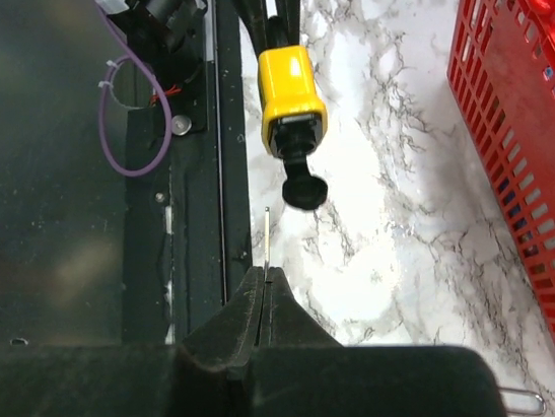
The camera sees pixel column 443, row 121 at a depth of 483 millimeters.
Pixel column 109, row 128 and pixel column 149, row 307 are 256 millimeters apart.
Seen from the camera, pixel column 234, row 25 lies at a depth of 580 millimeters.
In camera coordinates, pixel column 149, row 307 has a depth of 469 millimeters.
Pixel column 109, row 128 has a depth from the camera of 554 millimeters.
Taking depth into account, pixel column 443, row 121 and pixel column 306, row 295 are 268 millimeters apart.
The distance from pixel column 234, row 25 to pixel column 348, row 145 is 252 millimeters.
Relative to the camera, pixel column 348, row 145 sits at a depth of 494 millimeters.
